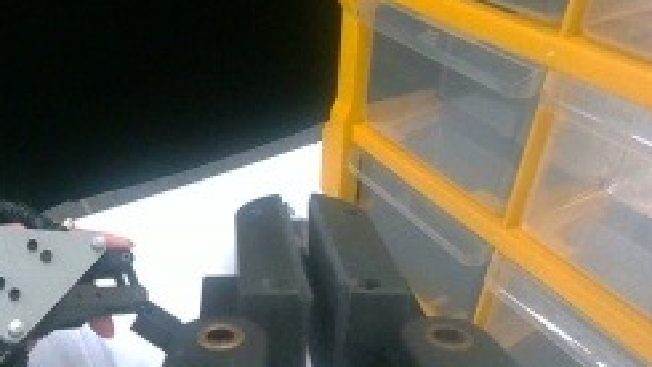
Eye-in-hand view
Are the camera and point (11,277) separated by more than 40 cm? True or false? False
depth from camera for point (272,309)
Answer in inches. 3.1 in
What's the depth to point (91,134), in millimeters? 1030 mm
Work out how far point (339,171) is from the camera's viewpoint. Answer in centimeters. 38.6 cm
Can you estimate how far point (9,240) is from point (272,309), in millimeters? 179 mm
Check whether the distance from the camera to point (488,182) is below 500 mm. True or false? True
